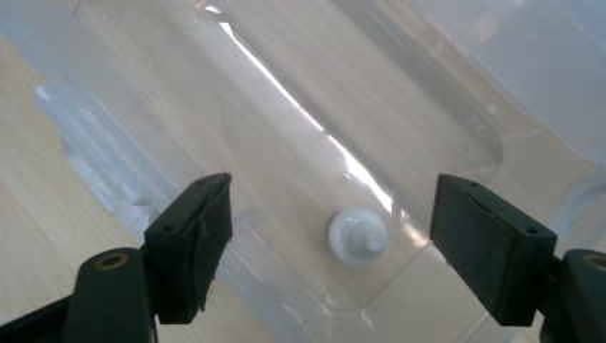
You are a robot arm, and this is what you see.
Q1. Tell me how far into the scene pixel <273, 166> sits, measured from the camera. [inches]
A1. 8.6in

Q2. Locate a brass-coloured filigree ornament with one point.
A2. No brass-coloured filigree ornament in view, so I can't say.

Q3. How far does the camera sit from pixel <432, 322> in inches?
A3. 8.4in

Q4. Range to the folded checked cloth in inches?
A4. I can't spot any folded checked cloth.

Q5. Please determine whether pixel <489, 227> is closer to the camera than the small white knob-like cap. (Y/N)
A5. Y

